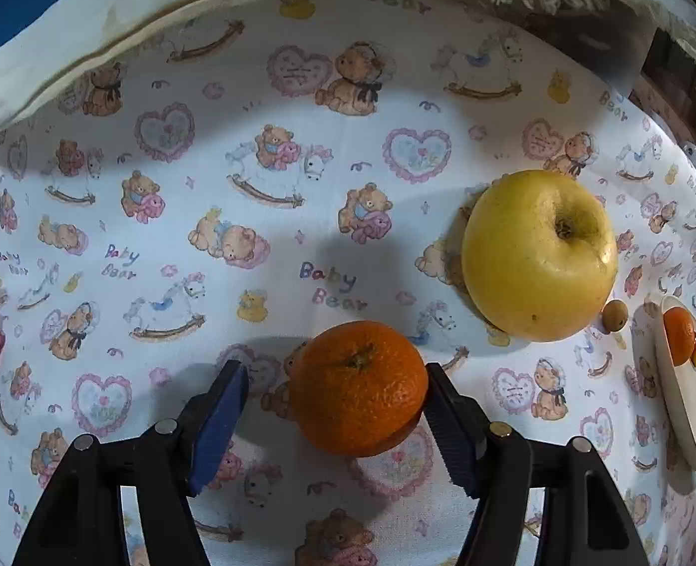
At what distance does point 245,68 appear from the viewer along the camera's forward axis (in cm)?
10.8

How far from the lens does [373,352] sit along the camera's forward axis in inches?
3.80

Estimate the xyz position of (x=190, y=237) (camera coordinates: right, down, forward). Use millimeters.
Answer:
(-91, -27, 160)

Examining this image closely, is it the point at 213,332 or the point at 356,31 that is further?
the point at 213,332

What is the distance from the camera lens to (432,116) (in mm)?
129

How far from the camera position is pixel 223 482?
9.1 cm

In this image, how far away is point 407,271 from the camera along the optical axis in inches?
6.71

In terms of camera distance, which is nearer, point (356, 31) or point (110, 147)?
point (356, 31)

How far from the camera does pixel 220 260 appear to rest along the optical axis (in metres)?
0.16

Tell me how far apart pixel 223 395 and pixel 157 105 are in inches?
5.45

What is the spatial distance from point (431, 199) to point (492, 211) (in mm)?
47

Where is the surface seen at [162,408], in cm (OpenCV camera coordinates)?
(-7.8, 5.4, 10.5)

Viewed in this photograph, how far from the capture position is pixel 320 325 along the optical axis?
14.5 centimetres

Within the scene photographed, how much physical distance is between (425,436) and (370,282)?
0.08 metres

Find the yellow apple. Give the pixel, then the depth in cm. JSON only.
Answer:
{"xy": [539, 255], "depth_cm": 10.5}

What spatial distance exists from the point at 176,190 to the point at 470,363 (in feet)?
0.60

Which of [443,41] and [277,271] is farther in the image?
[277,271]

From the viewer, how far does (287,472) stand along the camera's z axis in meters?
0.10
